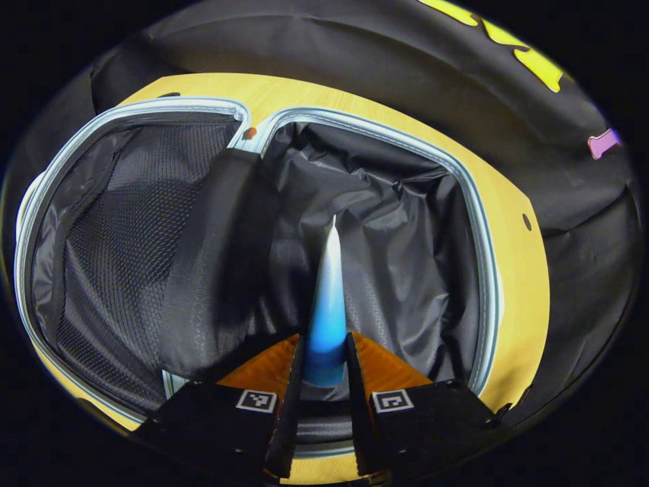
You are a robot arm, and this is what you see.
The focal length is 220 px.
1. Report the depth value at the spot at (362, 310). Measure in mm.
173 millimeters
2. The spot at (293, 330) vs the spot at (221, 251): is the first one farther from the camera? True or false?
true
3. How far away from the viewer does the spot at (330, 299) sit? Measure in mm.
132 millimeters
